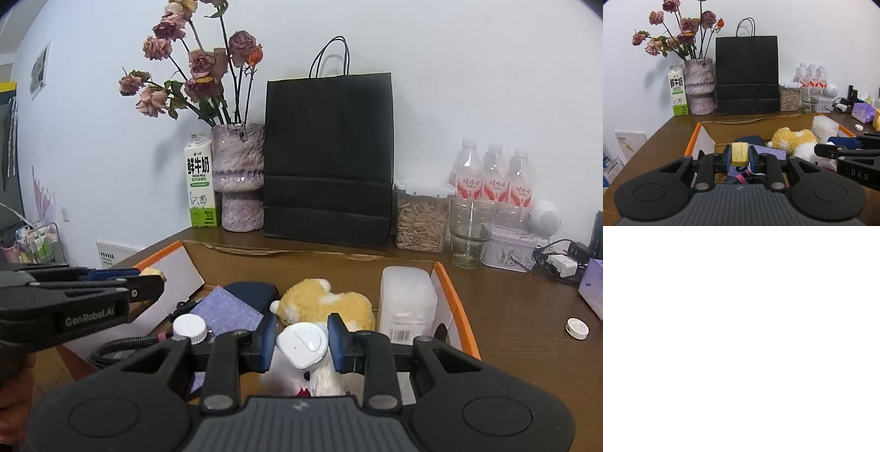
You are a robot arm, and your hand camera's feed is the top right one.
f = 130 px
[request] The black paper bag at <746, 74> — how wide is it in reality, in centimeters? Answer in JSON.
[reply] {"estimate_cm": 25.9}
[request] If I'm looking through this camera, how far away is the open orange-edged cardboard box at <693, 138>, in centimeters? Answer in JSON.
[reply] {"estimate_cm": 22.8}
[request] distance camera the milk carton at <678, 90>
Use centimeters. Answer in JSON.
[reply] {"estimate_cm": 53.6}
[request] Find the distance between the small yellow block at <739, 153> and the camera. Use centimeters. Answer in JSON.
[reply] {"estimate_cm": 13.5}
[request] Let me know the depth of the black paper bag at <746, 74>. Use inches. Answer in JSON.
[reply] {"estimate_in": 19.9}
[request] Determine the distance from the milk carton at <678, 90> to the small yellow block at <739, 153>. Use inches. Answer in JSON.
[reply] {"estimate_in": 20.3}
